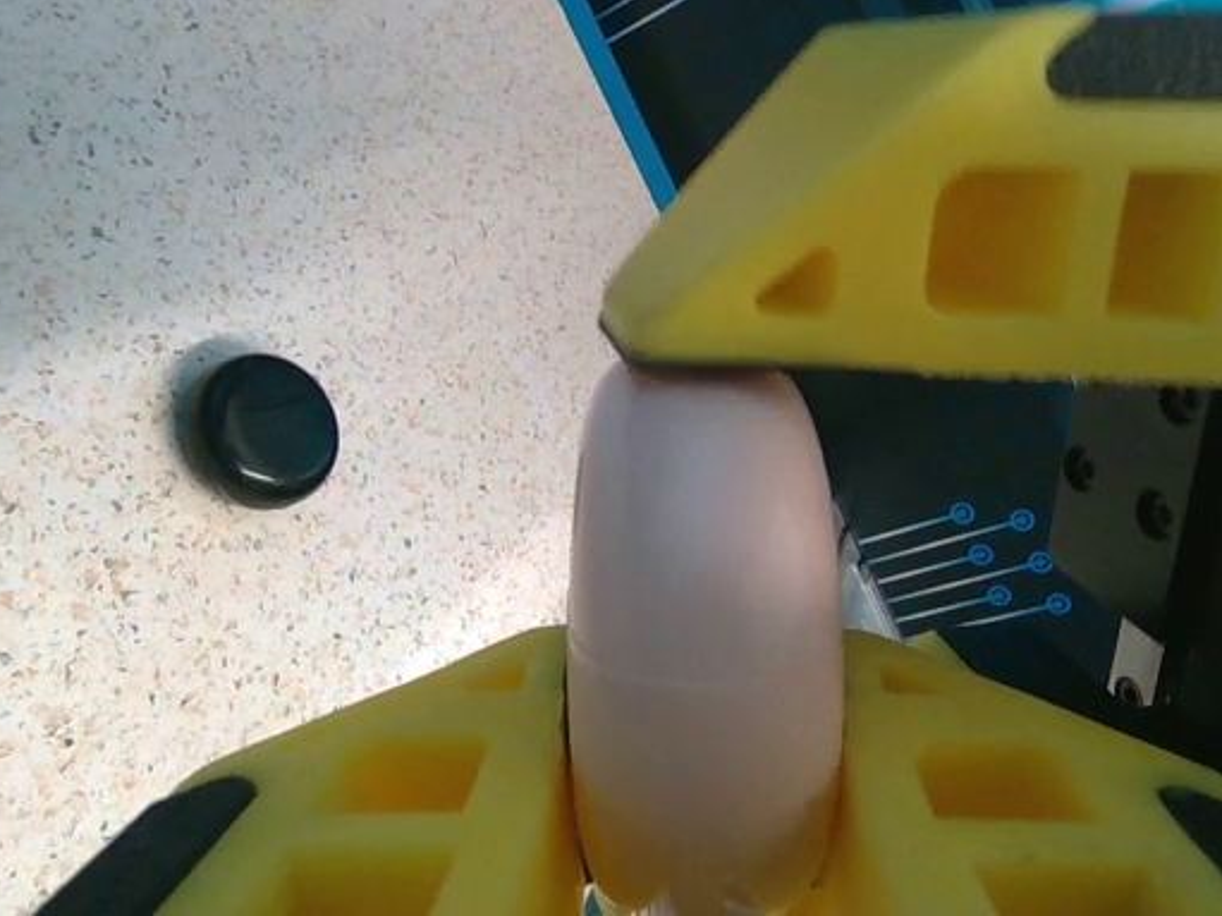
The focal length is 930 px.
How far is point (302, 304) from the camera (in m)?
0.336
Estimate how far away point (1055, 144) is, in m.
0.063
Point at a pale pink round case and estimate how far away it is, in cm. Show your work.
Location: (701, 606)
Edge pixels: (567, 639), (842, 639)
Span in the image = 842 - 567 = 275 px
Physical span ≈ 1.9 cm
Depth = focal length × physical span / span in the image = 930 × 1.9 / 275 = 6.4 cm
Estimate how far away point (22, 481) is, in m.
0.235
